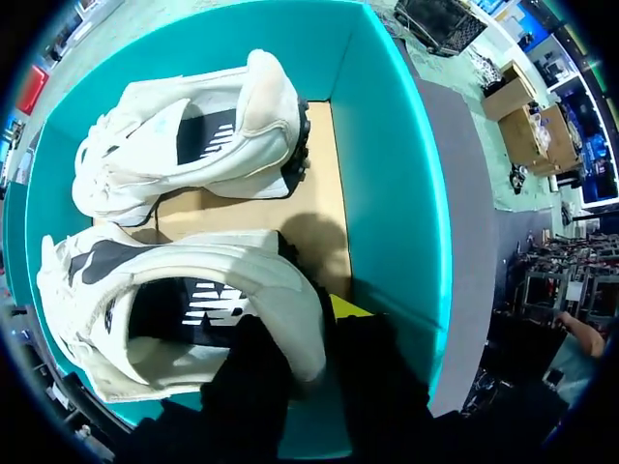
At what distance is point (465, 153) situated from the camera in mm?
245

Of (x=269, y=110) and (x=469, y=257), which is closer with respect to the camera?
(x=269, y=110)

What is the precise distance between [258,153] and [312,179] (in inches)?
3.62

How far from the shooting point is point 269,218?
7.75 inches

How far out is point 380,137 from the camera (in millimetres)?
111

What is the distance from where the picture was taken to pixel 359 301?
0.599ft

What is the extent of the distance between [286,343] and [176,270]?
58 mm

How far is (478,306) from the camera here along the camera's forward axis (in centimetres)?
23.3

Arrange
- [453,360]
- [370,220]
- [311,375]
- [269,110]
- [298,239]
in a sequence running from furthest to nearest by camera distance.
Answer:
[453,360] → [298,239] → [370,220] → [269,110] → [311,375]

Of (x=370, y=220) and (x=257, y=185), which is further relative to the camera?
(x=257, y=185)

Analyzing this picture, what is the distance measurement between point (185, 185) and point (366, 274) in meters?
0.153

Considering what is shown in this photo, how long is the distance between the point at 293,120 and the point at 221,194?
100 millimetres

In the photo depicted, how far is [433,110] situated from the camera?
242 mm

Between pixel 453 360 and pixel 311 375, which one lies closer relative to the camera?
pixel 311 375

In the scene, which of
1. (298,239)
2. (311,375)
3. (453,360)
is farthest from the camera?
(453,360)

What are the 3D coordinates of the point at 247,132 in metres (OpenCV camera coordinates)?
(-0.036, -0.048, 0.099)

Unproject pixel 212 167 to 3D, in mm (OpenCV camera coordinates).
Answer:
(-62, -33, 111)

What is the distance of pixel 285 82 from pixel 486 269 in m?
0.361

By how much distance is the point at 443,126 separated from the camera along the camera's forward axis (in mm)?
242

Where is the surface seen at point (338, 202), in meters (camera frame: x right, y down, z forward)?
(0.025, -0.020, 0.206)

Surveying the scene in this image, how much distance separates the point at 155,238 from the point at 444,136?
40.4 centimetres

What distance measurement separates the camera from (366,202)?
5.91 inches

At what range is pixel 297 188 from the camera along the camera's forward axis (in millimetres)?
202
